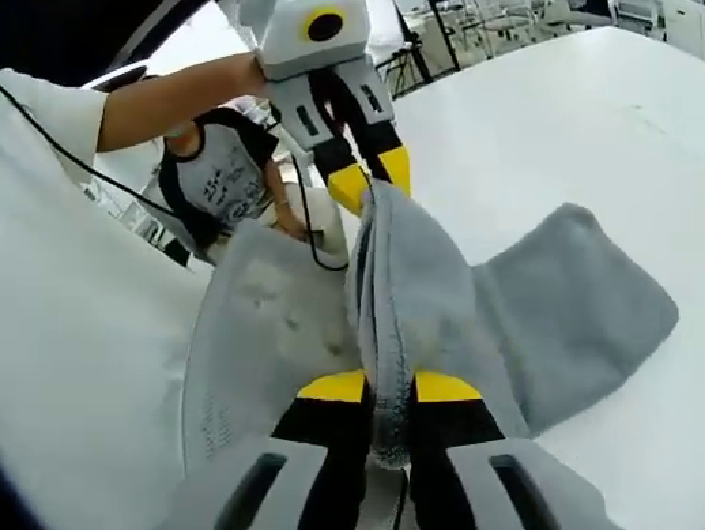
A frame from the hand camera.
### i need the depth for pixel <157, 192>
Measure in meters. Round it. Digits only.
0.91

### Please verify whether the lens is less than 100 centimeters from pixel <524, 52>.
Yes.

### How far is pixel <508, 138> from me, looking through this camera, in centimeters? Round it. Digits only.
40

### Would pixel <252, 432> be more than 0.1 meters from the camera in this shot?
Yes.

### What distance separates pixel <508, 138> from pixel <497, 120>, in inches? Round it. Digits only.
3

